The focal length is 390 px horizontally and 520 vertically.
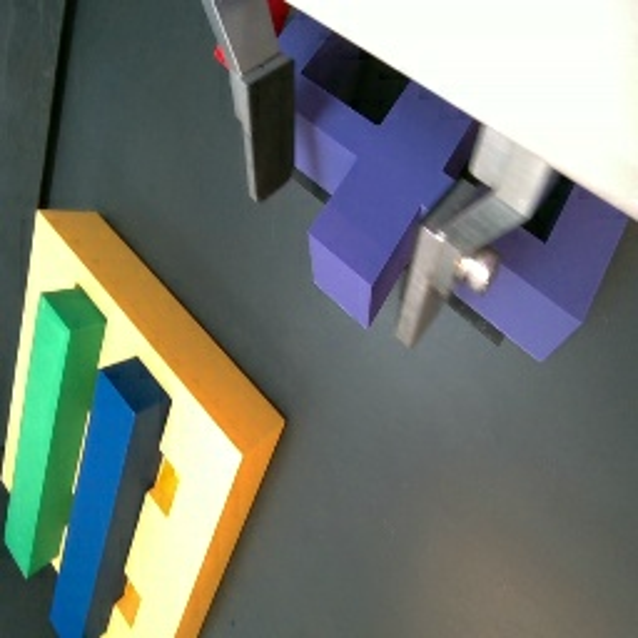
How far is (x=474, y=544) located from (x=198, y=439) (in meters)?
0.18

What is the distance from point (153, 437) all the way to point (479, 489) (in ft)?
0.69

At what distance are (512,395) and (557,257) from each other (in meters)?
0.09

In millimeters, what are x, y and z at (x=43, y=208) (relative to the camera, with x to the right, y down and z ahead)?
(-274, -87, 396)

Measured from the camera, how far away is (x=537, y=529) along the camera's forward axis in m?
0.21

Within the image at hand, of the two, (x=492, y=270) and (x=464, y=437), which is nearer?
(x=492, y=270)

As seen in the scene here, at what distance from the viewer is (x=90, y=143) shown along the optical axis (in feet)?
1.15

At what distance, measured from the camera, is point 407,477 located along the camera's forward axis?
24.6 centimetres

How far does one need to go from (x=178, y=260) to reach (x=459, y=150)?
0.749 feet

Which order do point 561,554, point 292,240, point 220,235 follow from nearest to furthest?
point 561,554
point 292,240
point 220,235

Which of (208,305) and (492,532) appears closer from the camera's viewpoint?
(492,532)

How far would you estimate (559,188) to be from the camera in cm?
18.3

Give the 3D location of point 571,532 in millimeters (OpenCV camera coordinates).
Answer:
(139, 84, 207)

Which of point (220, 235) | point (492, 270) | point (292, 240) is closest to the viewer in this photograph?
point (492, 270)

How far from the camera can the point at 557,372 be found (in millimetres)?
201

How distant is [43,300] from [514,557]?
1.074ft

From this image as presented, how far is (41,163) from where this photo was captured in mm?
370

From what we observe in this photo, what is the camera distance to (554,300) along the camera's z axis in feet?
0.45

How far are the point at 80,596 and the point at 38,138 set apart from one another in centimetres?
30.5

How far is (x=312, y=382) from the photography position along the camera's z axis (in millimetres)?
270

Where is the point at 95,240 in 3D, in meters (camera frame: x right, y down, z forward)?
(-0.177, -0.050, 0.318)

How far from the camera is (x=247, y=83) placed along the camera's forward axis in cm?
14.2
